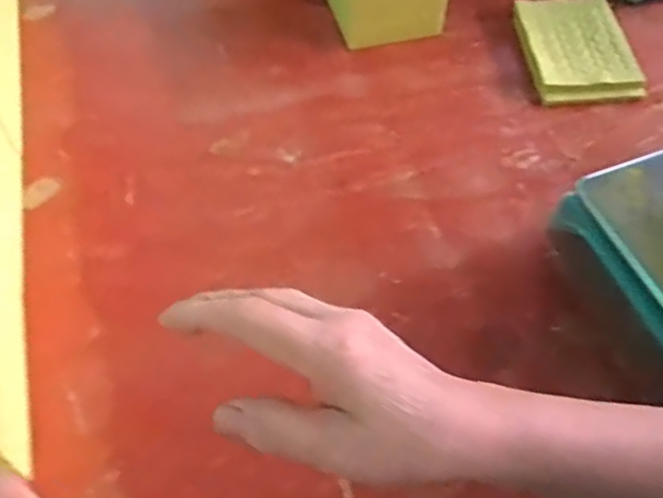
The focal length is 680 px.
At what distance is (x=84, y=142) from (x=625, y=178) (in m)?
0.518

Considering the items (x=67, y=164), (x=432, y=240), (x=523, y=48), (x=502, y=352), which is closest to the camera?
(x=502, y=352)

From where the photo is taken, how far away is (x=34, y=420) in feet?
1.791

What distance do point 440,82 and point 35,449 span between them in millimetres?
510

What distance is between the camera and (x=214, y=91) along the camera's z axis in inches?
29.37

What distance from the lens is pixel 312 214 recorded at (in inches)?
25.23

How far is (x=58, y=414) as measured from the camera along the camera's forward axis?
54.9 centimetres

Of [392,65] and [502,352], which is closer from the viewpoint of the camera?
[502,352]

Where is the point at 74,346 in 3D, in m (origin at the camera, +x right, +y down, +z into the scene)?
(-0.203, 0.076, 0.579)

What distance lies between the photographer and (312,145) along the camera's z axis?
0.691 meters

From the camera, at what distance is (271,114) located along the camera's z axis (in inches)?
28.12

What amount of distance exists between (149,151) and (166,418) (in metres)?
0.280

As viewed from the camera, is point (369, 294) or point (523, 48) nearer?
point (369, 294)

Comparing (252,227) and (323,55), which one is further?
(323,55)

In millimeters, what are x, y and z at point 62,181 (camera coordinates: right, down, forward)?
(-253, -66, 677)

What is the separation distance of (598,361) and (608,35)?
1.359 feet

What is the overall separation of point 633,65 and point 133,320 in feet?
1.903

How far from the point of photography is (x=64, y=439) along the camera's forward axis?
53.8cm

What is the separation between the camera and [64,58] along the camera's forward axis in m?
0.773

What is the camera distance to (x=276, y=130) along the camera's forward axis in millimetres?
699

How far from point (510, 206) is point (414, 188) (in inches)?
3.74

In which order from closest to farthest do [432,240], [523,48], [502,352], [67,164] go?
[502,352] < [432,240] < [67,164] < [523,48]

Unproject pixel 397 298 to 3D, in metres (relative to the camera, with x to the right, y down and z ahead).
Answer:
(0.058, 0.042, 0.585)
